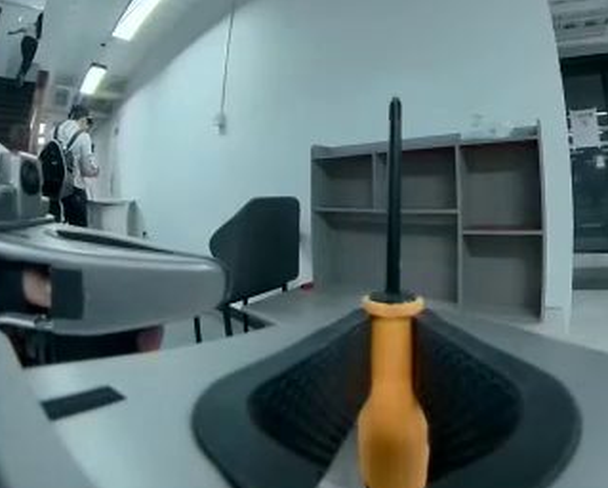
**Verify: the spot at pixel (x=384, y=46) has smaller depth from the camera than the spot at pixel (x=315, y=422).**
No

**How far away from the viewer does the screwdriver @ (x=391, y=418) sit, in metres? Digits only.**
0.11

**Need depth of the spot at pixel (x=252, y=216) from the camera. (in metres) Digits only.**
1.15

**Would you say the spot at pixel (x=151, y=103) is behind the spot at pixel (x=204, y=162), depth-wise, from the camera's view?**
Yes

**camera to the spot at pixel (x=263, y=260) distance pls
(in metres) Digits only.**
1.26

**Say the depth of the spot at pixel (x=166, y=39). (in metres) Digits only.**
2.72

